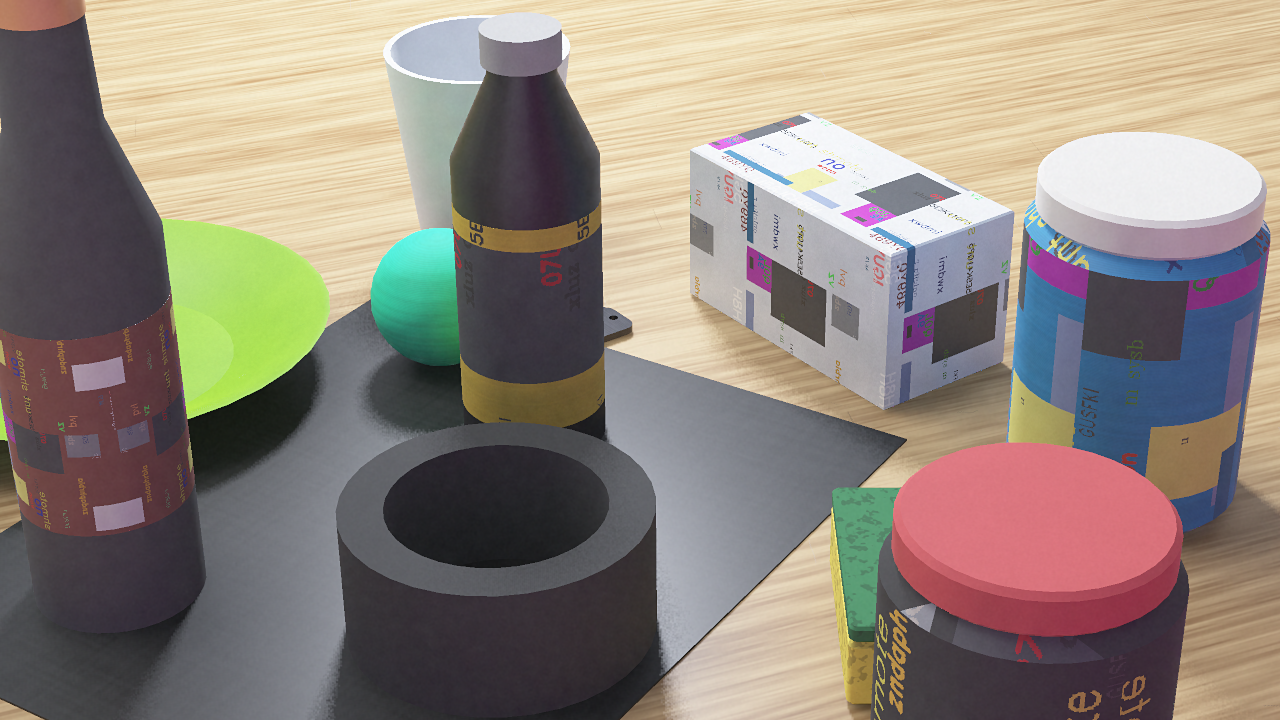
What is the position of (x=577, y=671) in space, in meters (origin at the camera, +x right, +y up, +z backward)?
(-0.020, -0.101, -0.739)

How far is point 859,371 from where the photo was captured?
0.914 metres

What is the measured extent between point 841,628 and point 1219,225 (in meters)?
0.186

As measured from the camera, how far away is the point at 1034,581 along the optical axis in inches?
24.41

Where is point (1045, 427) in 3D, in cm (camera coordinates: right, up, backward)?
(14.6, -2.4, -81.6)

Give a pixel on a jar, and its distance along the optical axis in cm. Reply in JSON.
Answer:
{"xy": [1029, 591], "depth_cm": 61.6}

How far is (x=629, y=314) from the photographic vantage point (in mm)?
983

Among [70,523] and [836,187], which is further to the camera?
[836,187]

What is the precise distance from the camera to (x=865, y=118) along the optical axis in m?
1.168

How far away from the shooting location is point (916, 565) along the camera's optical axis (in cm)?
63.6

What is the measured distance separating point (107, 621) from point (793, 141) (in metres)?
0.363

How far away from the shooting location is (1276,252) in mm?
1029

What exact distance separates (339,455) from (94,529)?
140 millimetres

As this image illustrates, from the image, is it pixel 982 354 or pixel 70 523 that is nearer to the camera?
pixel 70 523

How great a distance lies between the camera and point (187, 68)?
48.71 inches

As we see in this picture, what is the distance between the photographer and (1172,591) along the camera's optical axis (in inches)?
25.30

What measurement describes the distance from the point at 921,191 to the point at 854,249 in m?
0.051
